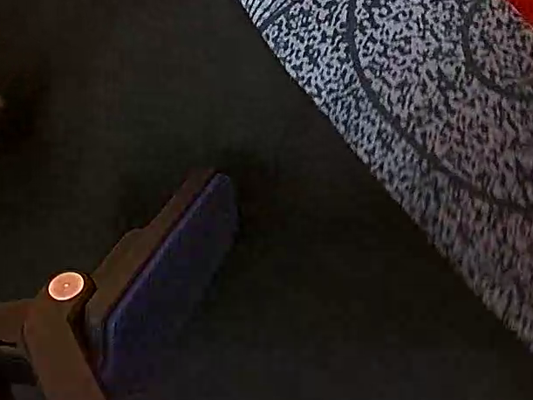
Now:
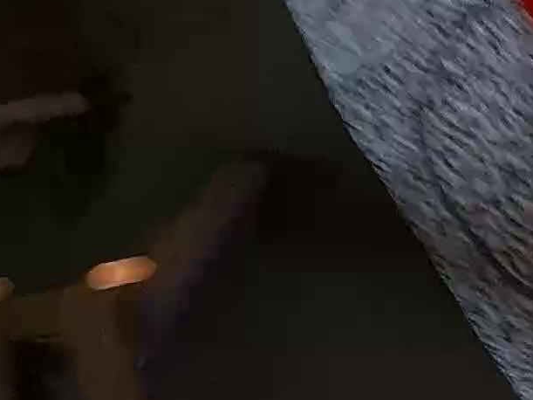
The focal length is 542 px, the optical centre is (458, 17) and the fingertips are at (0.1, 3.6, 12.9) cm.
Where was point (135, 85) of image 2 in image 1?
[63, 72]
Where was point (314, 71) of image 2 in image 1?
[246, 16]
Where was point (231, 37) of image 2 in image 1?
[161, 6]
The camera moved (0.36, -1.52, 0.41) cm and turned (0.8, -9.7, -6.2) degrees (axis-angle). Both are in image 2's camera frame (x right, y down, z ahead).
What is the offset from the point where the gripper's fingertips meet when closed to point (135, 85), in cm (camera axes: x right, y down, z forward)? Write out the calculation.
Match in image 1: (63, 72)
Lens distortion: too large to triangulate
Depth by eye ≈ 12.1 cm
Right of the camera ≈ -8.3 cm
Down from the camera ≈ 1.8 cm
Offset = (right, down, depth) − fingertips = (-8.3, 1.8, 12.1) − (0.1, 3.6, 12.9) = (-8.4, -1.8, -0.8) cm
Between the fingers? no
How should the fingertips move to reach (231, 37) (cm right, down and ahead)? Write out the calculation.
Match in image 1: (161, 6)
Lens distortion: too large to triangulate
Depth by eye ≈ 11.9 cm
Right of the camera ≈ -5.3 cm
Down from the camera ≈ 0.5 cm
Offset = (right, down, depth) − fingertips = (-5.3, 0.5, 11.9) − (0.1, 3.6, 12.9) = (-5.4, -3.1, -1.0) cm
Between the fingers? no
